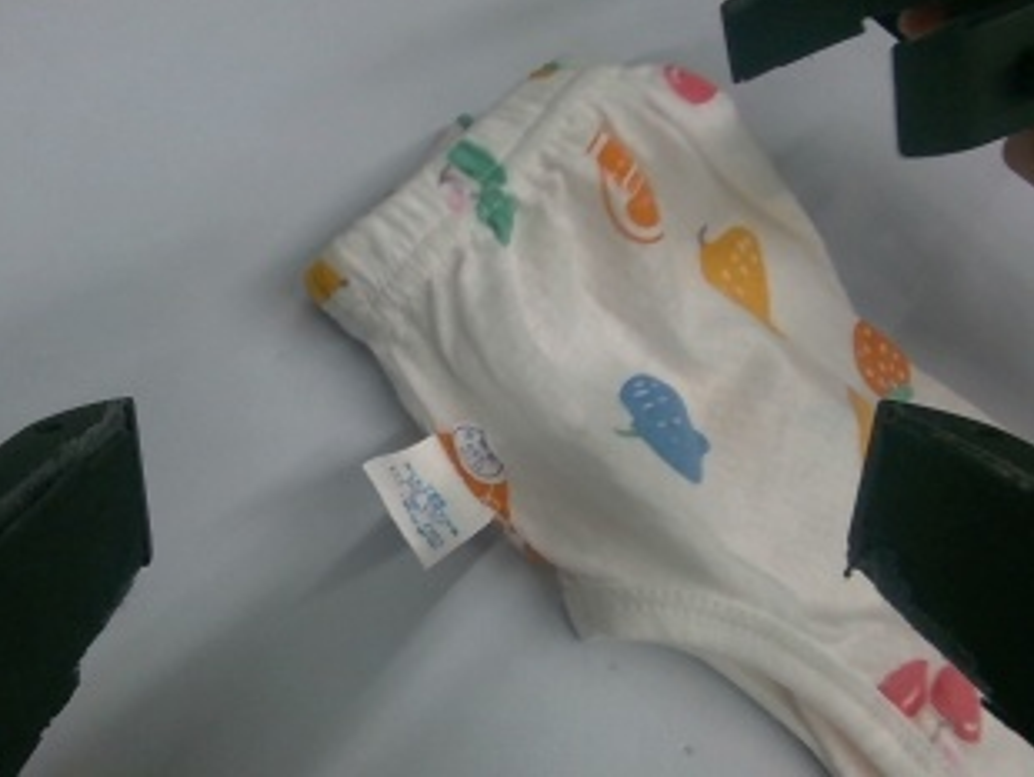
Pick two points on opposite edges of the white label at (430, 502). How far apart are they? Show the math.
Real size: about 2.0 cm
Endpoints: (396, 454), (458, 540)
Size in the image = sqrt((458 - 396)^2 + (540 - 454)^2) = 106 px
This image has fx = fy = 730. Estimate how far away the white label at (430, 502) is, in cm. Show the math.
Distance = focal length * real size / size in the image = 730 * 2.0 / 106 = 13.8 cm
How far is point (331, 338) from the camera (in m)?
0.167
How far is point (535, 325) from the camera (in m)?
0.152
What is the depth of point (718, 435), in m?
0.169
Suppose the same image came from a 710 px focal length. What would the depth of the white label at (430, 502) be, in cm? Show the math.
Distance = focal length * real size / size in the image = 710 * 2.0 / 106 = 13.4 cm
